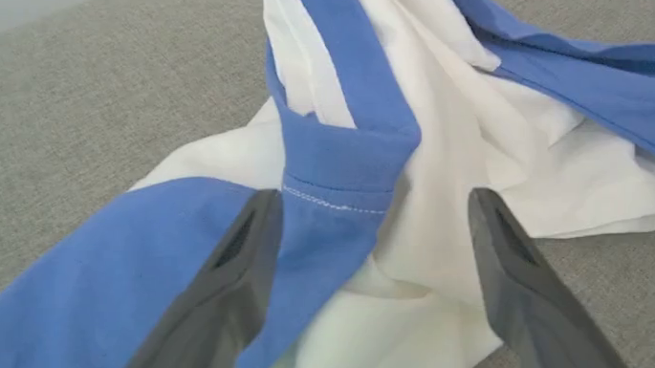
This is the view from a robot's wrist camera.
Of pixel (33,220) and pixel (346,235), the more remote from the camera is pixel (33,220).
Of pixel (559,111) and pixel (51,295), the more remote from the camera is pixel (559,111).
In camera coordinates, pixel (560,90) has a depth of 18.9 cm.
